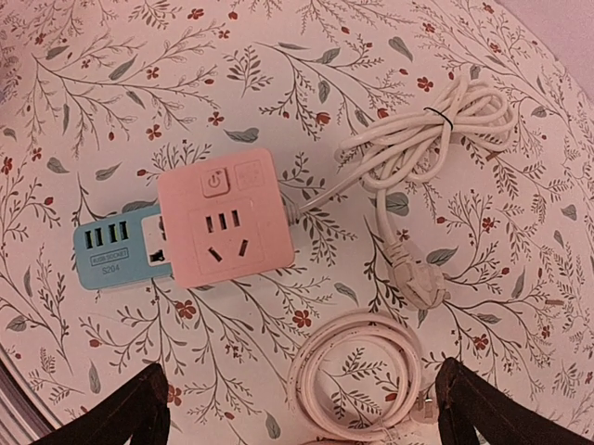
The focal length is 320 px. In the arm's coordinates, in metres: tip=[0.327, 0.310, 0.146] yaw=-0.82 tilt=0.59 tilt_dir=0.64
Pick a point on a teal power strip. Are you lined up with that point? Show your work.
Teal power strip: pixel (114, 255)
Where the gripper would land: (287, 320)
Gap right in the image ≈ -0.122 m
Gap up in the image ≈ 0.047 m
Image right, in the arm's axes = (cos(yaw), sin(yaw)) = (cos(-0.82), sin(-0.82)) = (0.682, -0.731)
Image up, in the arm's axes = (-sin(yaw), cos(yaw)) = (0.731, 0.682)
Move = gap right * image right + gap up * image up = -0.122 * (0.682, -0.731) + 0.047 * (0.731, 0.682) = (-0.049, 0.121) m
Target = tip + move = (0.327, 0.310) + (-0.049, 0.121) = (0.278, 0.431) m
Distance to move = sqrt((-0.049)^2 + 0.121^2) = 0.131 m
Lined up (within 0.02 m)? 0.131 >= 0.02, so no
